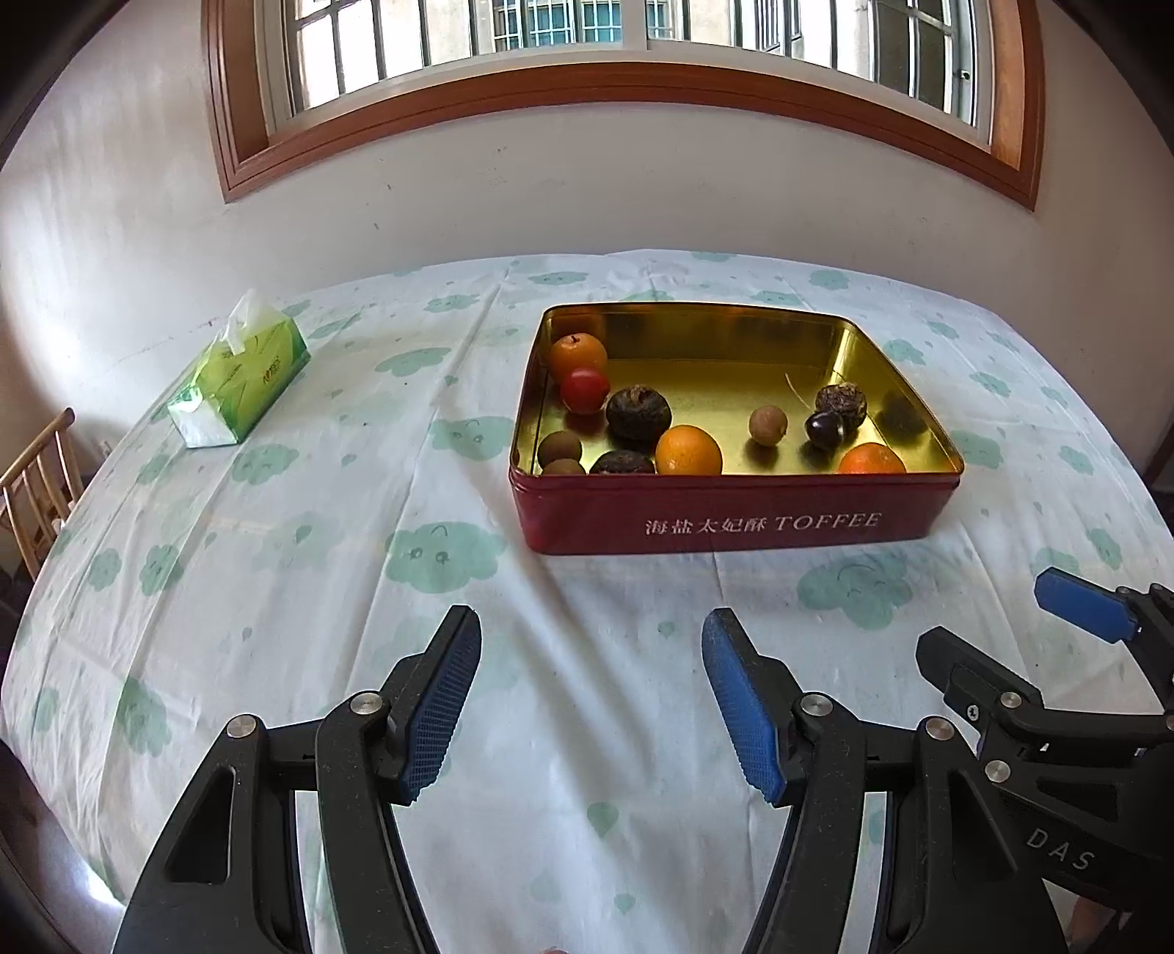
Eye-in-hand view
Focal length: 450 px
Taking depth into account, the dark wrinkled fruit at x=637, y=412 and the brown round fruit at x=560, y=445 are 5.2 centimetres apart.
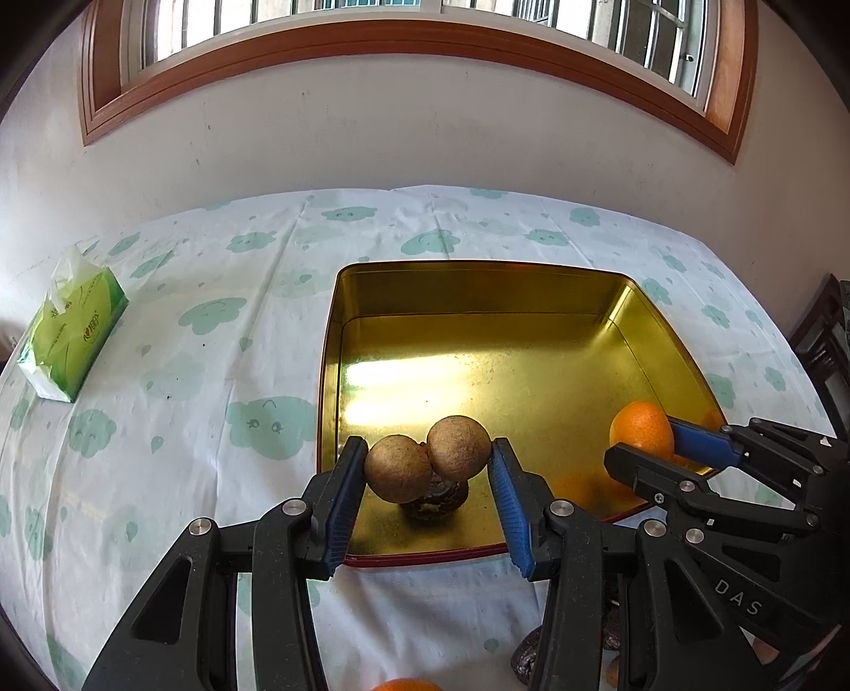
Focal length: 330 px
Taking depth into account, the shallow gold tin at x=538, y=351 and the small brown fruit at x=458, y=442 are 14.9 centimetres apart.
